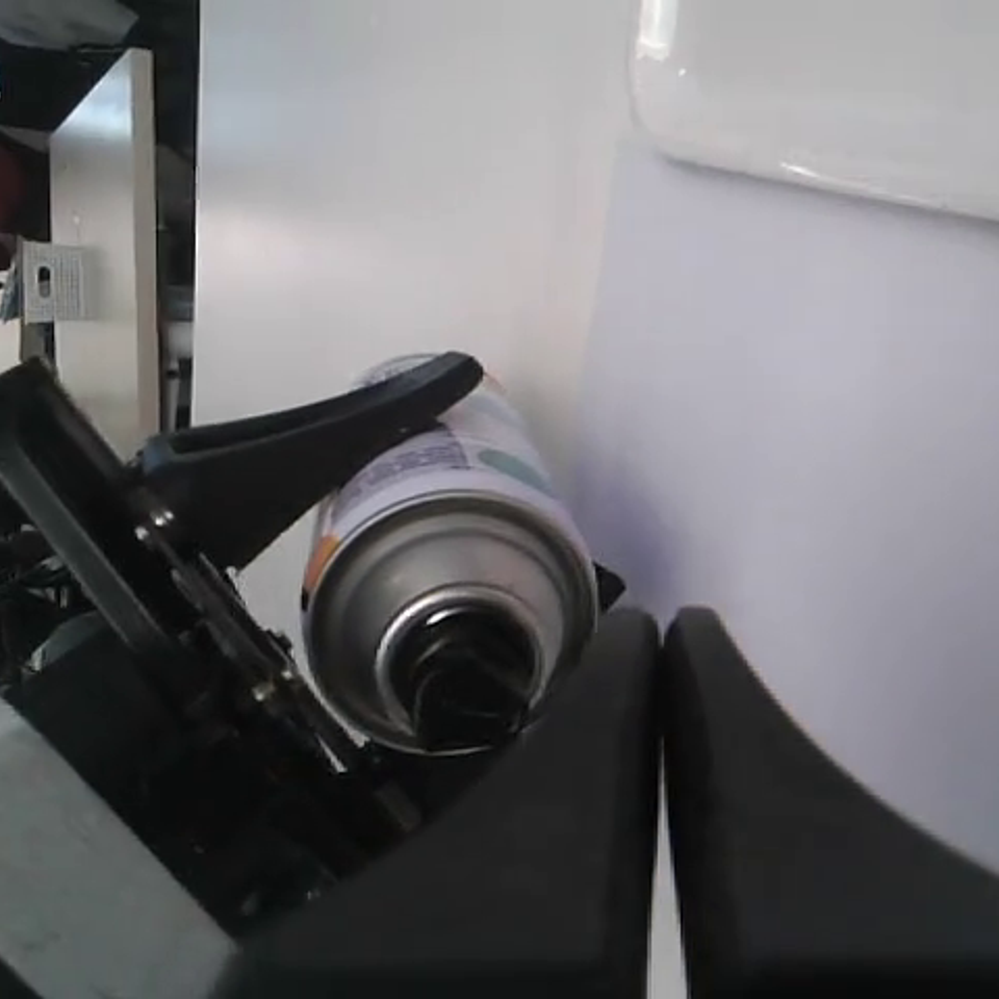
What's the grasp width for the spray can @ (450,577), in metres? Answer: 0.062 metres
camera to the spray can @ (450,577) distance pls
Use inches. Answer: 7.9 inches
